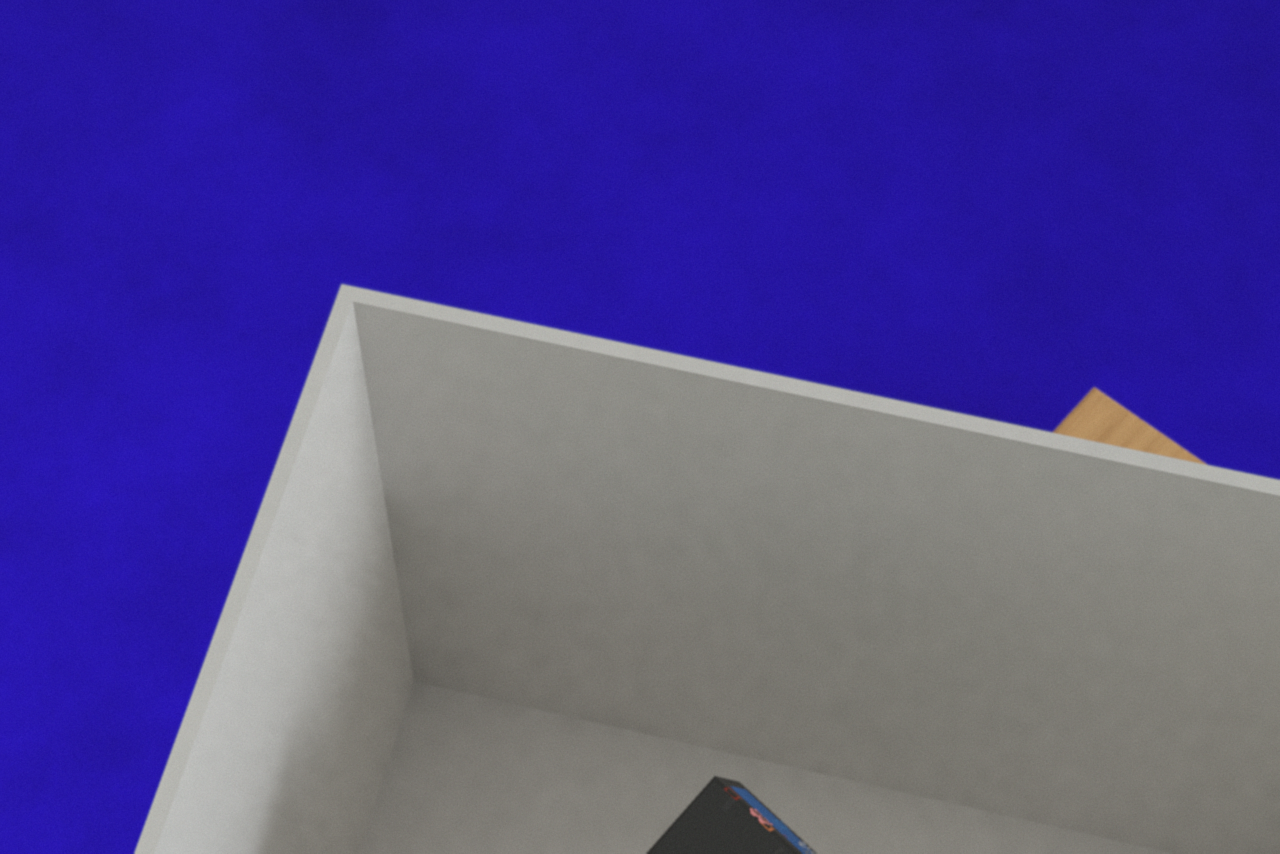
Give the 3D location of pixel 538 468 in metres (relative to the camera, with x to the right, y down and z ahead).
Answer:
(-0.027, 0.011, 0.726)

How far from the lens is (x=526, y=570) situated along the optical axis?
0.78 m

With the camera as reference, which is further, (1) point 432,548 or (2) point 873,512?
(1) point 432,548

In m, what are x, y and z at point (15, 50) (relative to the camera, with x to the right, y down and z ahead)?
(-0.227, -0.137, 0.996)

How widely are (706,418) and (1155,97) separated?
366mm

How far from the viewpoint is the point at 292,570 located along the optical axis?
674mm

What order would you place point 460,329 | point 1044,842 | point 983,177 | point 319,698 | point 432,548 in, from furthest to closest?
point 983,177, point 1044,842, point 432,548, point 319,698, point 460,329

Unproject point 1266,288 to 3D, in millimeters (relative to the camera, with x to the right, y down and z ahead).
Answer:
(216, -48, 944)

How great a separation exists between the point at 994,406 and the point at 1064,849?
6.30 inches

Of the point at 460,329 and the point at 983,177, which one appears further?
the point at 983,177

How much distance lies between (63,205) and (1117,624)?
426 mm

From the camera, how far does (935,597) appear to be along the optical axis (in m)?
0.73

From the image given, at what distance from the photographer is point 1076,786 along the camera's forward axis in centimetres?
81.1

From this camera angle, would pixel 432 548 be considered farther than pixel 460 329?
Yes

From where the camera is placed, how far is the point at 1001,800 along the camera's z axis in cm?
83.2

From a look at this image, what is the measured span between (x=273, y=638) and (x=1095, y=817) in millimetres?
283

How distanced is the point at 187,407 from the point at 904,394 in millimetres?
241

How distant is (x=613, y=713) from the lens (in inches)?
33.35

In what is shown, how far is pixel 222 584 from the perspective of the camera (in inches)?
34.81

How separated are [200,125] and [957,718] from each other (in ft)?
1.20

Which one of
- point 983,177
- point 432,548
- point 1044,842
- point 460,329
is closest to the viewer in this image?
point 460,329

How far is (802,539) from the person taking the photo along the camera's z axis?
72.4 centimetres

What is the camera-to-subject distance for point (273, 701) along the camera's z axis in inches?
26.89
